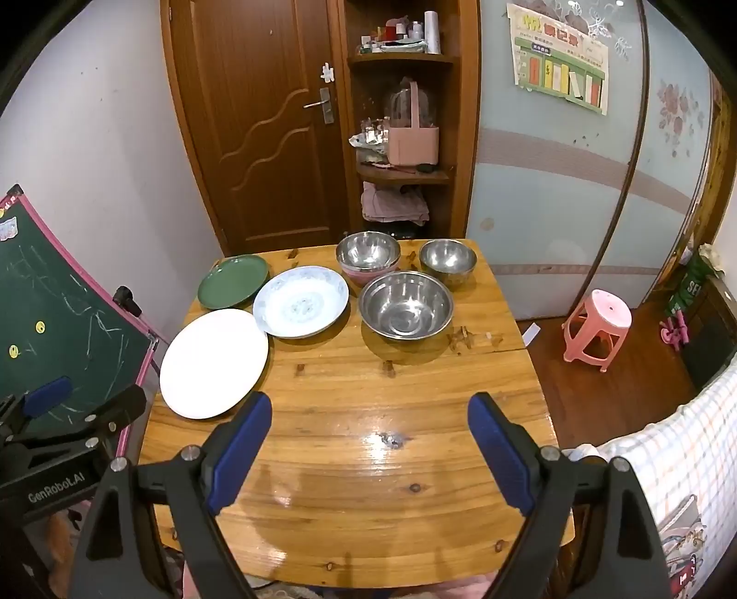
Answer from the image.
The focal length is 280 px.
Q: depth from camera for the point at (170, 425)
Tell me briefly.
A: 14.4 inches, roughly.
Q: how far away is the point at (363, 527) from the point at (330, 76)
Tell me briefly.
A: I get 60.7 inches.
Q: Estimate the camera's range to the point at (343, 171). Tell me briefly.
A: Maybe 52.9 inches.
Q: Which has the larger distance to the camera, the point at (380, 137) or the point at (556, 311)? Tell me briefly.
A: The farther one is the point at (556, 311).
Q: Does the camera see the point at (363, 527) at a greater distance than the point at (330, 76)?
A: No.
